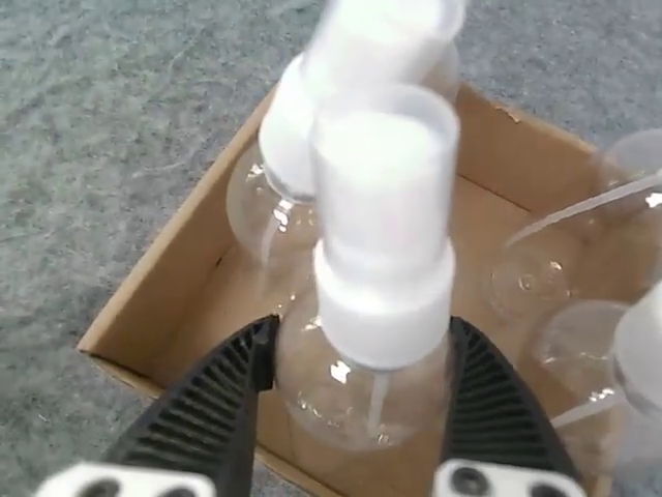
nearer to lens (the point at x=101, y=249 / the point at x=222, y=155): point at x=222, y=155
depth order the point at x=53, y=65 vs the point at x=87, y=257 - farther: point at x=53, y=65
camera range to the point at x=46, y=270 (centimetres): 23.5
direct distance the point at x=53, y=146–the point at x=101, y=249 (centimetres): 7.5
